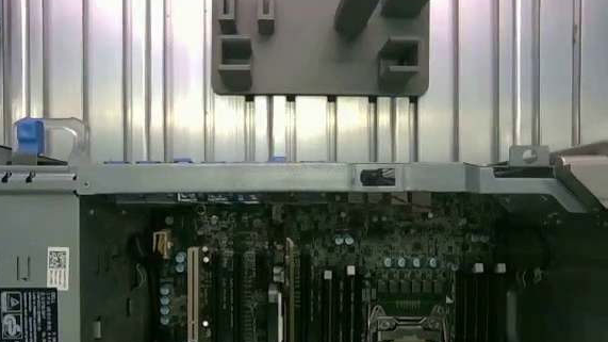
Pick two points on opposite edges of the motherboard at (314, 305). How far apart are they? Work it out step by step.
True span ≈ 28.1 cm
Endpoints: (155, 307), (459, 304)
Span in pixels = √((459 - 155)² + (307 - 304)²) = 304 px
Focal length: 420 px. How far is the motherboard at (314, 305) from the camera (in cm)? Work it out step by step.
Distance = focal length × true span / span in pixels = 420 × 28.1 / 304 = 38.8 cm
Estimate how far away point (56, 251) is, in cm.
24.6
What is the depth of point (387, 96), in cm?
40.7
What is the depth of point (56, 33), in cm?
41.0
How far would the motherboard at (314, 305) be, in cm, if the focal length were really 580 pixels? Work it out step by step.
Distance = focal length × true span / span in pixels = 580 × 28.1 / 304 = 53.6 cm
